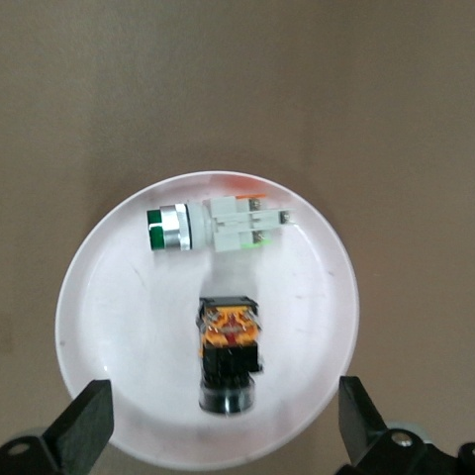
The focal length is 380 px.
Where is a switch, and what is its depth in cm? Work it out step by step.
Position in the image: (228, 348)
Edges: (201, 356), (259, 354)
Size in pixels = sqrt((259 - 201)^2 + (356 - 354)^2) = 58 px
Physical size: about 3.4 cm
Depth = focal length * physical size / size in pixels = 380 * 3.4 / 58 = 22.3 cm
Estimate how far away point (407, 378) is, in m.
0.291
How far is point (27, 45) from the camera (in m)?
0.210
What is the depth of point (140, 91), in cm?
22.7
